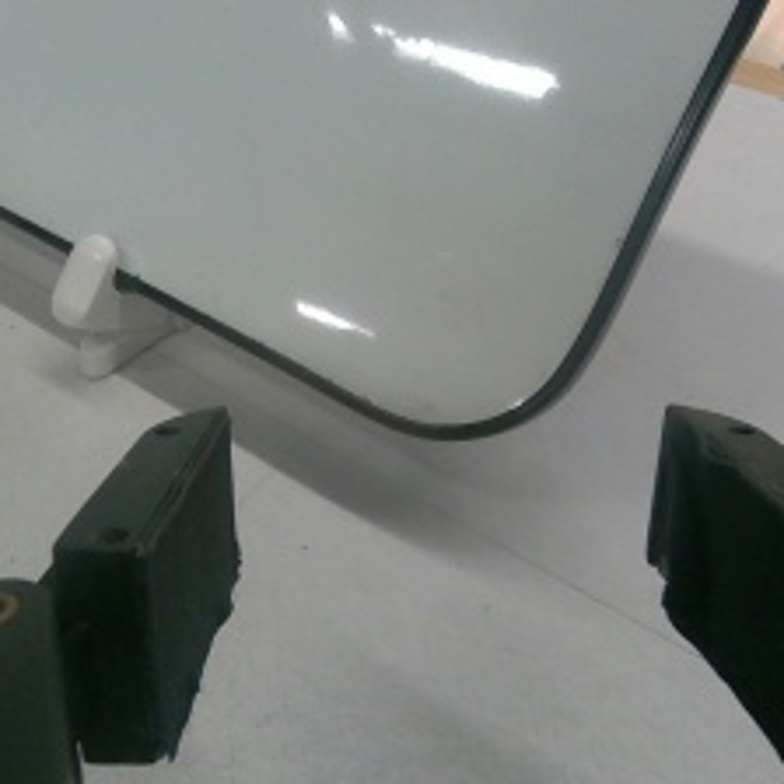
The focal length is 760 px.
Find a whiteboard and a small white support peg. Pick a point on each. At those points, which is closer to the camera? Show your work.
Whiteboard: pixel (369, 173), depth: about 15.7 cm
Small white support peg: pixel (124, 323), depth: about 19.1 cm
Compare the depths: 15.7 < 19.1
Closer: whiteboard
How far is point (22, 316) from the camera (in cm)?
21.2
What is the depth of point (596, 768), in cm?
13.7
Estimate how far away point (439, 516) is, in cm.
17.4
